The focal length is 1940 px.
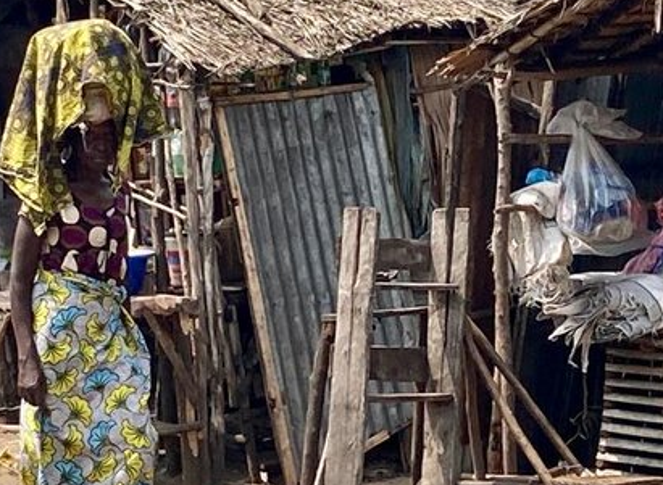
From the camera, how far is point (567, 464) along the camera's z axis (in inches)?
354

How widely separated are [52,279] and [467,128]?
3.60 meters

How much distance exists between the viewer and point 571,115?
9.76 m

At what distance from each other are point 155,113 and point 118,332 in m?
0.77

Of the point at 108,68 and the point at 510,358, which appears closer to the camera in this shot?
the point at 108,68

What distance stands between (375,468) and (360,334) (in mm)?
3221

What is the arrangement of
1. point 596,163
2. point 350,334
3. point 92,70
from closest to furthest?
point 92,70 < point 350,334 < point 596,163

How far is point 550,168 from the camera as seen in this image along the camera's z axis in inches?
444

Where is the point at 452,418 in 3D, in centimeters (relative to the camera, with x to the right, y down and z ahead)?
(51, 74, 824)

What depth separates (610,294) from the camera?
9.16m

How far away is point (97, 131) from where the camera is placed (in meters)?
6.55

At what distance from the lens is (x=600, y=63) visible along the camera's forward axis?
965 centimetres

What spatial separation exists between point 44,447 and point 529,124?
5810mm

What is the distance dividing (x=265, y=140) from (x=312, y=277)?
82cm

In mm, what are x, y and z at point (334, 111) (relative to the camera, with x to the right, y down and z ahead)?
(19, -758, 11247)

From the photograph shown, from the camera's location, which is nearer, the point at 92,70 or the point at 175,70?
the point at 92,70

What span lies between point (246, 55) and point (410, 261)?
7.88ft

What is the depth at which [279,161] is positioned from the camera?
35.8 feet

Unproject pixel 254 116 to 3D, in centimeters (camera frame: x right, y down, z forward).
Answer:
(-43, -70, 1083)

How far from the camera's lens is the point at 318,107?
11.2m

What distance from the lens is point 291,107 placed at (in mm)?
11031

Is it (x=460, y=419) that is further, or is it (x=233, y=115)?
(x=233, y=115)

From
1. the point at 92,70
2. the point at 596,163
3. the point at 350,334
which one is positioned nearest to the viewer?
the point at 92,70
